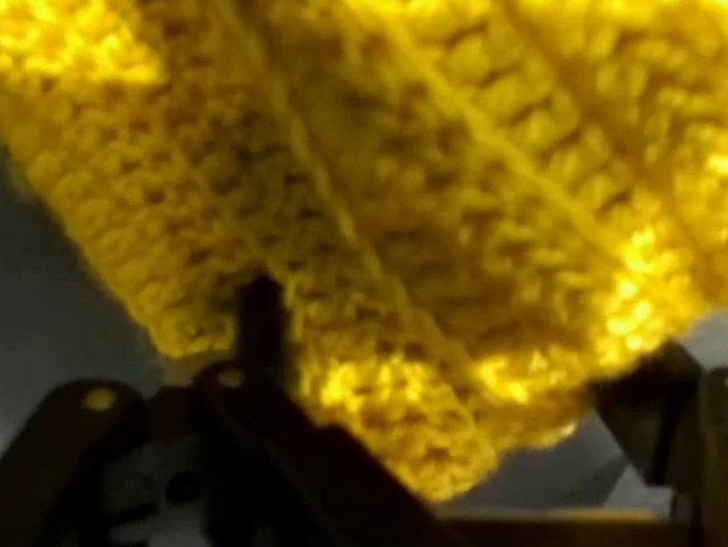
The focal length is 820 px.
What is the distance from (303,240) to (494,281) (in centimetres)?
3.3

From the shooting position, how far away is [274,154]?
134 millimetres

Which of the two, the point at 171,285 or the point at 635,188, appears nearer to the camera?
the point at 635,188

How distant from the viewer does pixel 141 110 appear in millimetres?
136

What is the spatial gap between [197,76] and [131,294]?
42mm

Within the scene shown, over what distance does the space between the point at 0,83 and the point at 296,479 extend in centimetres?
8.7

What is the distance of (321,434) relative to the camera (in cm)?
10.2

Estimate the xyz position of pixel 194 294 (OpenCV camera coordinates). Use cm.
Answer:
(-3.1, 0.4, 14.7)

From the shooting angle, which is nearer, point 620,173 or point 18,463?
point 18,463

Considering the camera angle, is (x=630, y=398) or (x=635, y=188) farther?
(x=630, y=398)

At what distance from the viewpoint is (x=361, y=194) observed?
127mm

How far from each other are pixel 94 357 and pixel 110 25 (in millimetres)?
69

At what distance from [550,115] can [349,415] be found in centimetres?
6.0

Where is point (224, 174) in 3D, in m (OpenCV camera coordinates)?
(-0.024, -0.017, 0.138)

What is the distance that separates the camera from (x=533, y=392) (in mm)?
139

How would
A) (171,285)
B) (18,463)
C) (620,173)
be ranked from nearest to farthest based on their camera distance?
(18,463) < (620,173) < (171,285)

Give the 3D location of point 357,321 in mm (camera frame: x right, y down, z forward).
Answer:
(-1, 8, 141)

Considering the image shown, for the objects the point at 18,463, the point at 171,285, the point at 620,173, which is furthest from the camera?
the point at 171,285

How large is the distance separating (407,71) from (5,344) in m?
0.10

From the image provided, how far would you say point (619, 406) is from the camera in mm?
152

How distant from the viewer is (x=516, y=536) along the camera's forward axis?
0.10 meters

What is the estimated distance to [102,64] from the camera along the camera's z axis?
0.13 meters

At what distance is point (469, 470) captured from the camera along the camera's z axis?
0.15m
